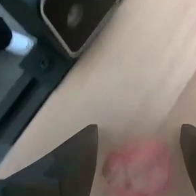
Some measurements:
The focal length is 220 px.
Does the pink ball at (137, 167) fit in 20 millimeters of space side to side? (yes/no)
Answer:
no
Please tell me the depth of the pink ball at (137, 167) as seen from the camera. Tell me briefly.
Answer:
Around 107 millimeters.
